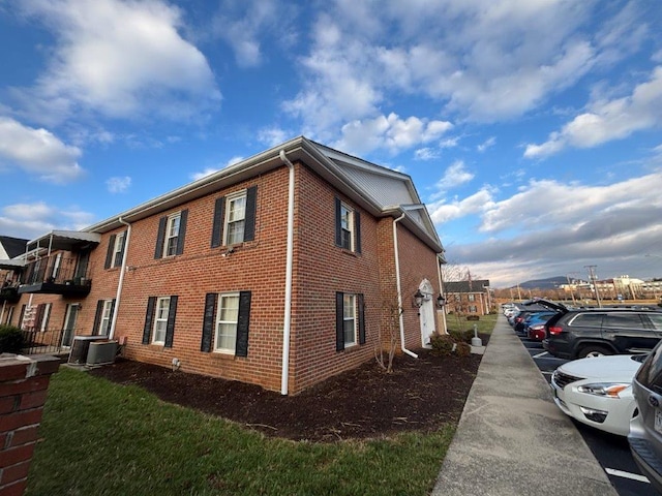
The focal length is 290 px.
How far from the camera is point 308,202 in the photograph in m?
7.48

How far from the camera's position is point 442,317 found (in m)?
17.6

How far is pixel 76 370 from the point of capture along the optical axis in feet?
28.7

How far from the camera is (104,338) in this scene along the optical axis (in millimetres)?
10414

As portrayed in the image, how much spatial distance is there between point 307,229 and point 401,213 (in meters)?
4.90

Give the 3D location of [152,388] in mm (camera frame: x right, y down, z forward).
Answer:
(-4268, 3353, 6879)

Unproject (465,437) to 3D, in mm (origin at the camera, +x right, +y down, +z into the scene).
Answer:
(2081, 2926, 4434)

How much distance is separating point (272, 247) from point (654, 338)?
10.2 meters

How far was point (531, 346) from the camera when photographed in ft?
47.3

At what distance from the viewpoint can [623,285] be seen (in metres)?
77.2

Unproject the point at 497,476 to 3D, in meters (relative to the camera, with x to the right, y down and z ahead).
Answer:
(1.99, 2.75, 3.45)

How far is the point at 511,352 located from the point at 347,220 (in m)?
9.04

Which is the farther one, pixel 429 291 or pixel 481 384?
pixel 429 291

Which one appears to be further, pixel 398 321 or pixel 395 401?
pixel 398 321

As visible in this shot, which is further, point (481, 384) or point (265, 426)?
point (481, 384)

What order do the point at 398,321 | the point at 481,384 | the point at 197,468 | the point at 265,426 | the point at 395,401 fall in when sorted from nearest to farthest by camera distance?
the point at 197,468, the point at 265,426, the point at 395,401, the point at 481,384, the point at 398,321

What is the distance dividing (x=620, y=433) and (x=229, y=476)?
17.1 feet

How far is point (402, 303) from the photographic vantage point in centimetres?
1072

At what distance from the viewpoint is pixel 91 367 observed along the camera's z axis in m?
9.16

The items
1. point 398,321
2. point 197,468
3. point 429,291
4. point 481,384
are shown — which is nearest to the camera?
point 197,468

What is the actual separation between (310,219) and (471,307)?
51158 millimetres

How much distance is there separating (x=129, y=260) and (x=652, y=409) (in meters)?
14.1

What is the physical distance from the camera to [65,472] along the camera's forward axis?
3328 mm
